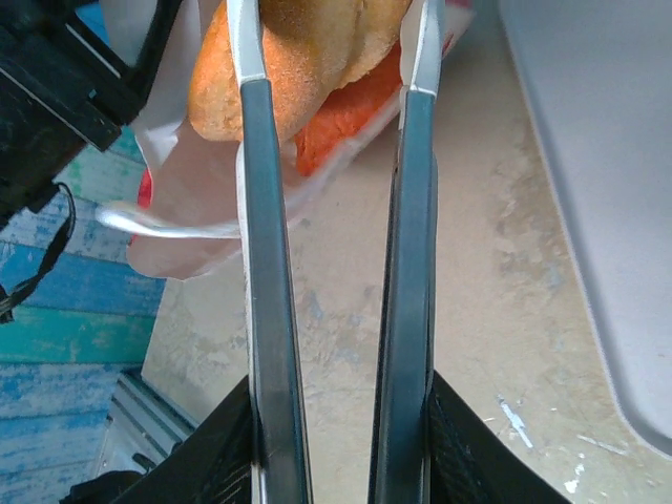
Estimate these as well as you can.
Question: Measure how far pixel (539,453) and pixel (313,309) are from each other. I need it in inches.
Answer: Between pixel (539,453) and pixel (313,309), the distance is 9.2 inches.

Question: Measure the straight-line distance from pixel (323,254) to pixel (505,408). I need it in inches.
Answer: The Euclidean distance from pixel (323,254) to pixel (505,408) measures 8.8 inches.

Question: How far from pixel (56,44) is pixel (80,210), in inches?
Answer: The distance from pixel (80,210) to pixel (56,44) is 19.5 inches.

Question: Which is farther out, pixel (563,192) or pixel (56,44)?
Answer: Between pixel (56,44) and pixel (563,192), the one that lies farther from the camera is pixel (563,192).

Question: Figure out whether pixel (539,453) or pixel (80,210) is nearer the camera.
Answer: For pixel (80,210) versus pixel (539,453), closer to the camera is pixel (539,453).

